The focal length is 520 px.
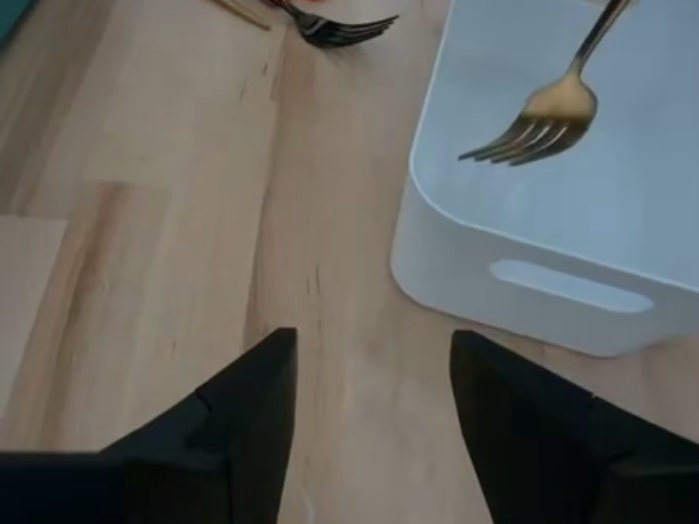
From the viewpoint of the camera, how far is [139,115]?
28.9 centimetres

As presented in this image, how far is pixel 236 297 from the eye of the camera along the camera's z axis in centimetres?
24.5

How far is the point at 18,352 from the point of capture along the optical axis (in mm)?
220

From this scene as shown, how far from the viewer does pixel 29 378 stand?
216 millimetres

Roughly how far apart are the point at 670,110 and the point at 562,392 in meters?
0.285

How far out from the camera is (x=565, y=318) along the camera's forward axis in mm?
225

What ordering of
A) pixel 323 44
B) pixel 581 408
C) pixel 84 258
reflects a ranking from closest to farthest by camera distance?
pixel 581 408
pixel 84 258
pixel 323 44

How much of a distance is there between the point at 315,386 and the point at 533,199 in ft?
0.525

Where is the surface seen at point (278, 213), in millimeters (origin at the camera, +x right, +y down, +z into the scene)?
(-37, -25, 269)

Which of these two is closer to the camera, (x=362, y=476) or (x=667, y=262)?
(x=362, y=476)

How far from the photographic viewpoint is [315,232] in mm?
267

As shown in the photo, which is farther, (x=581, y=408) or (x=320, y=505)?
(x=320, y=505)

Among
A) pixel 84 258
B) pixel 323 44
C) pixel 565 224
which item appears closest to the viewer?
pixel 84 258

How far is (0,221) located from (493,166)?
0.259 m

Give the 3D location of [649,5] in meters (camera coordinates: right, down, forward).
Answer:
(0.166, -0.142, 0.293)

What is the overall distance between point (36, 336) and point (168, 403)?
68 millimetres

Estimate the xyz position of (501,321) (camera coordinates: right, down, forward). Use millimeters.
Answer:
(69, 27, 242)

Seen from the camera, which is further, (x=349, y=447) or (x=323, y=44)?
(x=323, y=44)

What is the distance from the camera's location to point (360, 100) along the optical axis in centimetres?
31.4

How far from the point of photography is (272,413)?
7.8 cm

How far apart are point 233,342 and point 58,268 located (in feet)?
0.298

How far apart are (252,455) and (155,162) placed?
0.240 meters

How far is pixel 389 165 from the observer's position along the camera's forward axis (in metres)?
0.293
